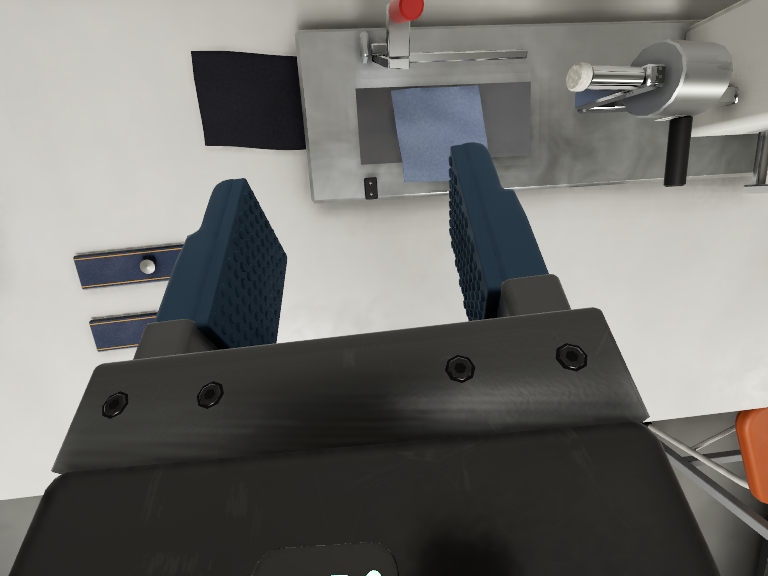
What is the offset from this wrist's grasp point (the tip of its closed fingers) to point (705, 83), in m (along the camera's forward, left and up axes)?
(0.167, -0.255, 0.130)

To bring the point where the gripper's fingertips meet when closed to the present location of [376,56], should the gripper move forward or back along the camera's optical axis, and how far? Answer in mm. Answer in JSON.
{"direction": "forward", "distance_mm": 225}

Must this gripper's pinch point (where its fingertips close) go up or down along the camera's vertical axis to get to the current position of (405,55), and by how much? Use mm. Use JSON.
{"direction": "up", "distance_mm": 143}

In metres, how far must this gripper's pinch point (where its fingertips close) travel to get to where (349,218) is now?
0.36

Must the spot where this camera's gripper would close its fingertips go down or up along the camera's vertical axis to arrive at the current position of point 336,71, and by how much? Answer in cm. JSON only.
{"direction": "up", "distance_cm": 20.8}

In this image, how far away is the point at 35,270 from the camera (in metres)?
0.46

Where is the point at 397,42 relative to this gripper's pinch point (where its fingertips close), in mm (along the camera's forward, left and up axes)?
(148, -18, 150)

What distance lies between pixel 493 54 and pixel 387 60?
14.2cm

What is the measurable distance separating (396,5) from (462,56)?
0.16 metres

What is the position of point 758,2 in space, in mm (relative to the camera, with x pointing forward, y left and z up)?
(362, -352, 269)

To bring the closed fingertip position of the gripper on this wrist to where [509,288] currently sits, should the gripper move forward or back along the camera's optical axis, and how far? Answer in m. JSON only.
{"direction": "back", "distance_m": 0.051}

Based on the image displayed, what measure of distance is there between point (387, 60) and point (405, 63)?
0.55 inches

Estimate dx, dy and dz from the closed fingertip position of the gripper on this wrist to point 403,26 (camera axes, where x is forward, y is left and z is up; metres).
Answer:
(0.143, -0.022, 0.158)

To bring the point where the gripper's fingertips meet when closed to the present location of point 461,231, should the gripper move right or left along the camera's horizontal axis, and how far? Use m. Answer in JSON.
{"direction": "right", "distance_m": 0.030}

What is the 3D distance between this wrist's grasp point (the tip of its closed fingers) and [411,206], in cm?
36.8

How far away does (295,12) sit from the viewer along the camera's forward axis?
426 mm

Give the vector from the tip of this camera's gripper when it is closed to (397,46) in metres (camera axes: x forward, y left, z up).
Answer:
(0.149, -0.018, 0.148)

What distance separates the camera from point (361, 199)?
17.73 inches

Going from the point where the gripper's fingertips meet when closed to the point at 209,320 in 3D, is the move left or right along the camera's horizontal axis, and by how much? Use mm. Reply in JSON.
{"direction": "left", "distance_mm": 30}

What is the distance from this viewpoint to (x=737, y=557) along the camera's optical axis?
184.6cm
